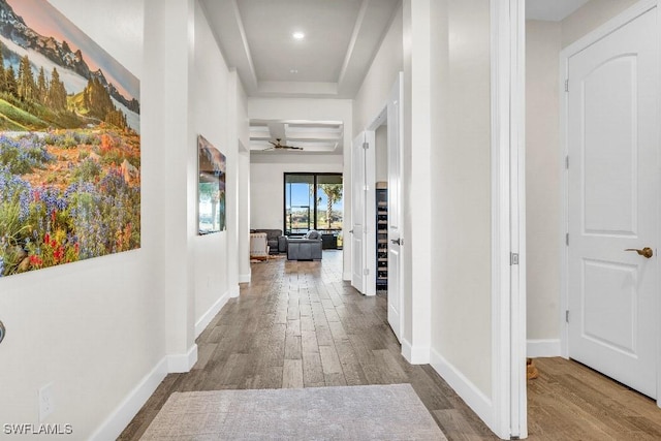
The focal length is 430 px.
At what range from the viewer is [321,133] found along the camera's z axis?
10.0 meters

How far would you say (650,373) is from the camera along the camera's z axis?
8.24 feet

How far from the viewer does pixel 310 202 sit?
13.6 m

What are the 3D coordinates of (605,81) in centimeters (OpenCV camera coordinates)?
(183, -92, 285)

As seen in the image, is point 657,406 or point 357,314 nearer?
point 657,406

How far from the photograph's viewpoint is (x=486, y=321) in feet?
7.21

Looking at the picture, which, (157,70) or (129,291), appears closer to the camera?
(129,291)

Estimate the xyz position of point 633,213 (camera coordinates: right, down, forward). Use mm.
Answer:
(1882, -45, 2666)

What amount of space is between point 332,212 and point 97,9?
1217 centimetres

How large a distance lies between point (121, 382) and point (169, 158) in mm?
1406

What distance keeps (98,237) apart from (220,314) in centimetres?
287

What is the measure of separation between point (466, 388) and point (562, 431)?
19.5 inches

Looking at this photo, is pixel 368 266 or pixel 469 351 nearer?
pixel 469 351

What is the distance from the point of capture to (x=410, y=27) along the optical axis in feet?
10.3

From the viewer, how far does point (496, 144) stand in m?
2.09

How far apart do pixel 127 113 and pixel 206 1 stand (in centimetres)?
205

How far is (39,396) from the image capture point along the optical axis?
1.48 metres

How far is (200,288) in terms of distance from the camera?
391 cm

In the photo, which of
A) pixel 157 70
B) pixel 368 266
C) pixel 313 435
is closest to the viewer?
pixel 313 435

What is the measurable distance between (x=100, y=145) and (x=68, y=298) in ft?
2.22

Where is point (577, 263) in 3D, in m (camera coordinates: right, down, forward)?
(1.79, 0.31, 3.10)

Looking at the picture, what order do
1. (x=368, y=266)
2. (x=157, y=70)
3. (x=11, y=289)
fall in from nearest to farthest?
(x=11, y=289)
(x=157, y=70)
(x=368, y=266)

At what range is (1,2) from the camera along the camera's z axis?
1.28 meters
